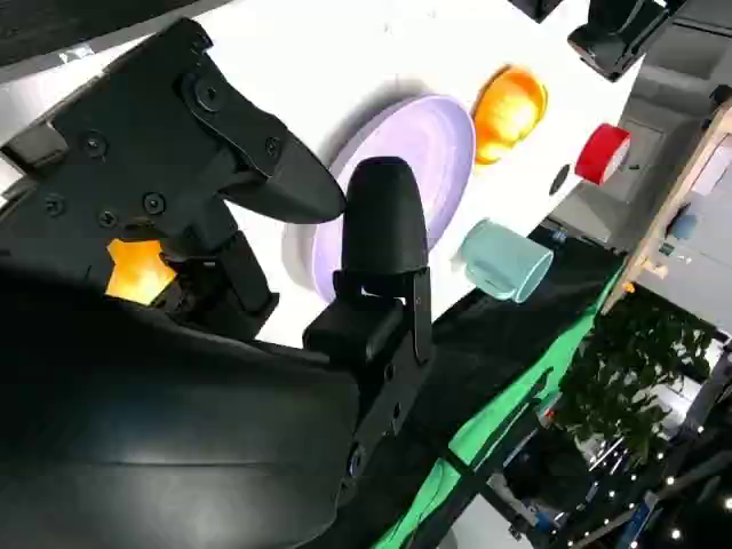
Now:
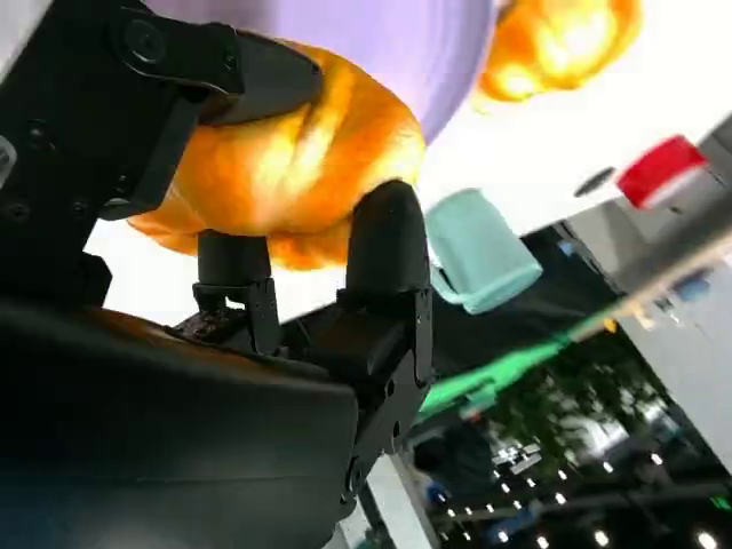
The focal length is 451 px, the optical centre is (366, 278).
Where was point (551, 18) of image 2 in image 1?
[500, 114]
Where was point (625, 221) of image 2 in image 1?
[599, 195]
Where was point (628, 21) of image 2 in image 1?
[541, 102]
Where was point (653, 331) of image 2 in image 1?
[669, 275]
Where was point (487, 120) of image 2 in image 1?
[479, 174]
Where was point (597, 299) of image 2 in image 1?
[605, 265]
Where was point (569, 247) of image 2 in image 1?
[561, 235]
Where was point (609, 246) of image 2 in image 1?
[596, 220]
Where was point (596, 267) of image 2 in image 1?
[593, 241]
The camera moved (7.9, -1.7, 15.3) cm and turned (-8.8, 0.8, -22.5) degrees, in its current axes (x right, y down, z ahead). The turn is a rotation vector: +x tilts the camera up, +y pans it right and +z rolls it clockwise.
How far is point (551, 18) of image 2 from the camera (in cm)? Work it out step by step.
Same point in image 1: (500, 114)
Lens distortion: small
With the camera's turn undone = (500, 114) rotated by (8.8, -0.8, 22.5) degrees = (570, 102)
Parallax in y = 102 - 18 = 84 px
Pixels from centre = 102 - 278 = -176 px
Depth = (focal length * move down - pixels from centre * move ahead) / parallax = (451 * (-1.7) - (-176) * 15.3) / 84 = (-766.7 - (-2692.8)) / 84 = 1926.1 / 84 = 22.9 cm
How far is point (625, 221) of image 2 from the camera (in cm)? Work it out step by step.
Same point in image 1: (599, 195)
Lens distortion: small
With the camera's turn undone = (599, 195) rotated by (8.8, -0.8, 22.5) degrees = (625, 221)
Parallax in x = 625 - 625 = 0 px, too small to triangulate
Depth ≈ 176.8 cm
